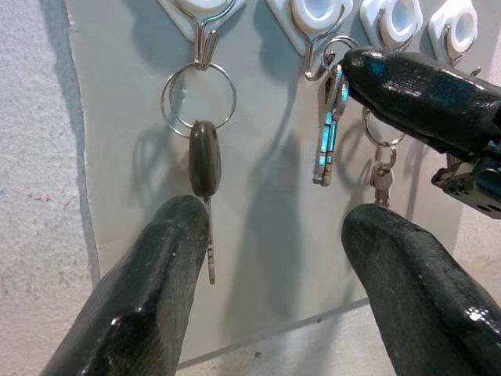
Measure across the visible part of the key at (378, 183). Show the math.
Real size ≈ 1.3 cm
Edges: (370, 182), (389, 186)
Size in the image = √((389 - 370)² + (186 - 182)²) = 19 px
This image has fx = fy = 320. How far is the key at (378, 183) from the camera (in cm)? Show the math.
Distance from the camera = focal length · real size / size in the image = 320 · 1.3 / 19 = 21.9 cm
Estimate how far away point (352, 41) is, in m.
0.184
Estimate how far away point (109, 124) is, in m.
0.140
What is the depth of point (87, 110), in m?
0.136
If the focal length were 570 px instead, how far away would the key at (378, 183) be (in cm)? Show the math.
Distance from the camera = focal length · real size / size in the image = 570 · 1.3 / 19 = 39.0 cm
